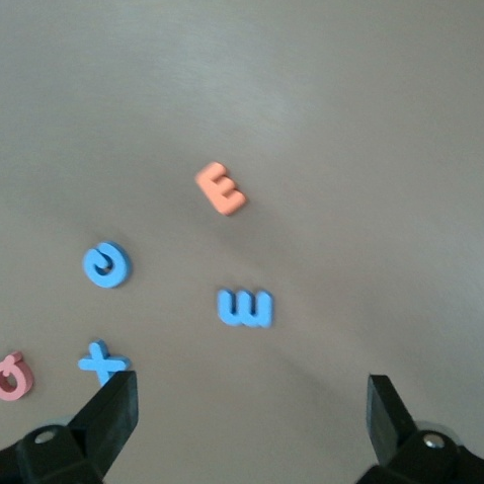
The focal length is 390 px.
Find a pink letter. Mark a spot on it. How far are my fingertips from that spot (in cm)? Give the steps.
Where the fingertips would meet: at (252, 393), depth ≈ 16.4 cm
Pink letter: at (9, 376), depth ≈ 31.1 cm
Ahead = object depth − fingertip depth = 31.1 − 16.4 = 14.7 cm
Right of the fingertips ≈ -20.4 cm
Down from the fingertips ≈ 4.3 cm
Straight-line distance = √(ahead² + right² + down²) = √(14.7² + (-20.4)² + 4.3²) = 25.5 cm
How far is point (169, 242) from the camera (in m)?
0.281
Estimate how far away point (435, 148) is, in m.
0.250
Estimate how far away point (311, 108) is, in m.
0.256
